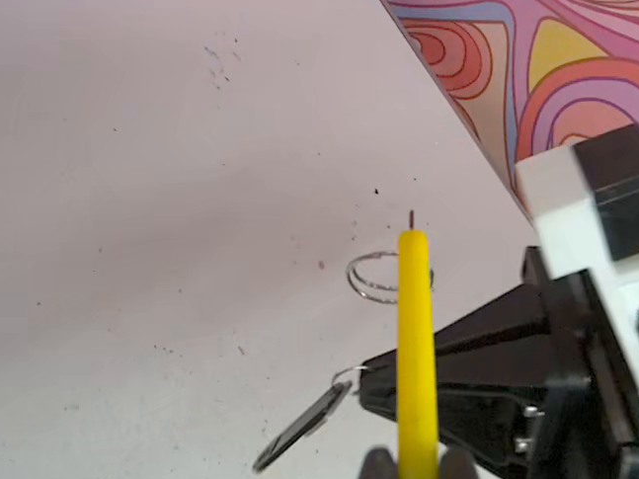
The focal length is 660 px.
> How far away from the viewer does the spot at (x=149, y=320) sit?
51 cm
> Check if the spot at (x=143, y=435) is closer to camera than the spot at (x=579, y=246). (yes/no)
No
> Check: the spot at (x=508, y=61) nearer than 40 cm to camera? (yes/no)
No
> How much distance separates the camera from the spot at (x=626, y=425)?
24 cm
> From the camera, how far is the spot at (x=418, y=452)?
10 cm
